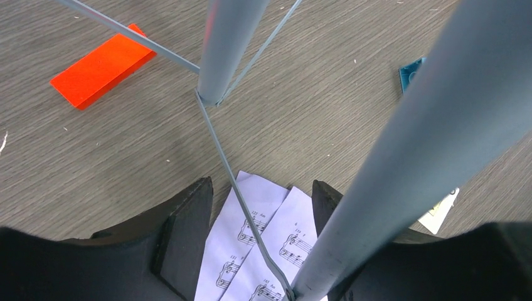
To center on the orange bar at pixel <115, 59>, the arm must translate left.
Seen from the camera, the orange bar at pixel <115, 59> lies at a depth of 20.6 cm.
